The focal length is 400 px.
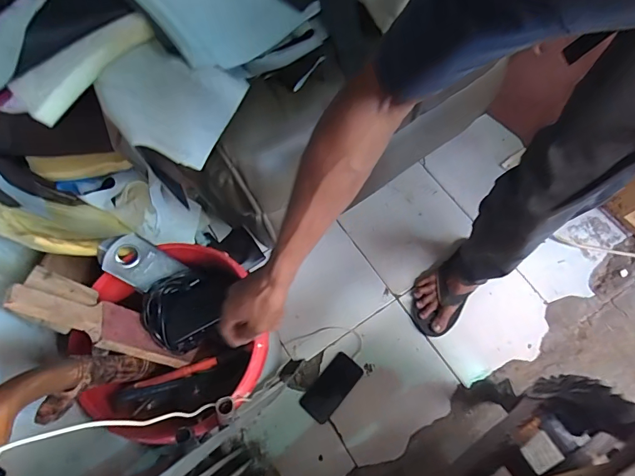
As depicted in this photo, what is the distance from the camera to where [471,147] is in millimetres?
1108

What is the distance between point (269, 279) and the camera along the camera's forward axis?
0.486 meters

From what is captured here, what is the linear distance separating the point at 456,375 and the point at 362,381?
8.46 inches

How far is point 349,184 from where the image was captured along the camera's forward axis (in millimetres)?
441

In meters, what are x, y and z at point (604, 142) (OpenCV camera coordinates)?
(0.346, -0.115, 0.483)

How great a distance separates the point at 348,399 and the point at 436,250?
0.424 meters

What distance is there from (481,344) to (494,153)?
529 mm

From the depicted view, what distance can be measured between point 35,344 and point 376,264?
715mm

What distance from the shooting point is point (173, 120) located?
0.583m

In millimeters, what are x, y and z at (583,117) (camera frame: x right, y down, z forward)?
(334, -151, 504)

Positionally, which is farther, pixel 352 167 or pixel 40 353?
pixel 40 353

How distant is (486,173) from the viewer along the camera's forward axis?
44.68 inches

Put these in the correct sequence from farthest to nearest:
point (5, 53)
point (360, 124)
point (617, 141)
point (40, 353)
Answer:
point (40, 353) → point (5, 53) → point (617, 141) → point (360, 124)

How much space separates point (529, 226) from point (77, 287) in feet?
2.214

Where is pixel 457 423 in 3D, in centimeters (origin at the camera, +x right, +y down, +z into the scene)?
(31.2, 41.4, 89.5)

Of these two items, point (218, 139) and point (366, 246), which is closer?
point (218, 139)

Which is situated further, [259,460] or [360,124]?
[259,460]

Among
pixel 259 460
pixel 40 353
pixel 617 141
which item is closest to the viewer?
pixel 617 141

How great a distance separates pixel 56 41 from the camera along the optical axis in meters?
0.531

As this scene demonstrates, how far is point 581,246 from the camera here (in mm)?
1001

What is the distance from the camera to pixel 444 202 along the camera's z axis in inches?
42.09

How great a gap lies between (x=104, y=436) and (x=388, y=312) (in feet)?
2.065

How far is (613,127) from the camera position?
1.560 ft
